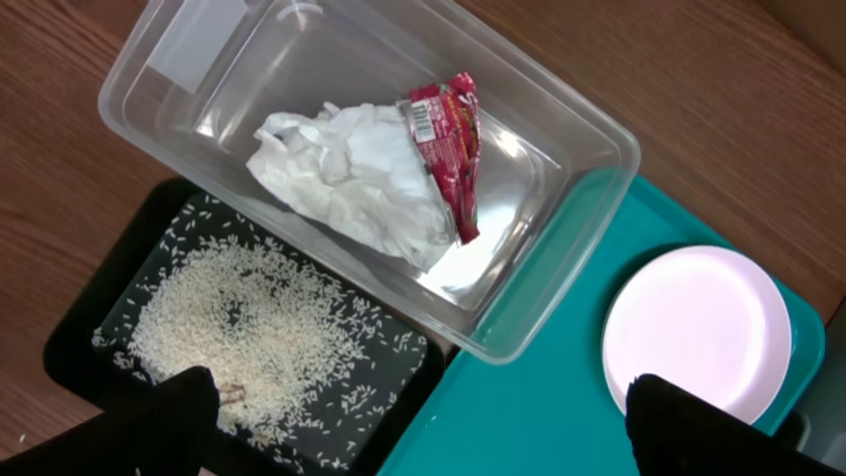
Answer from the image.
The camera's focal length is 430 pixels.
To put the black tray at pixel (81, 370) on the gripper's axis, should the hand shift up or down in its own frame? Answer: down
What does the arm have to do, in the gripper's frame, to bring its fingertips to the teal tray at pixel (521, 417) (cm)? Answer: 9.0 right / 25.3 down / 21.6 forward
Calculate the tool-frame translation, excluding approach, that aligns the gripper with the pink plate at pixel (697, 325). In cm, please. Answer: 26.2 right / 18.2 down
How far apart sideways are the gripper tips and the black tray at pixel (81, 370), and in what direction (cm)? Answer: 28.7 left
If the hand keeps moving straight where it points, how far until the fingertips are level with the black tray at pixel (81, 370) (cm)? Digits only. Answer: 19.9
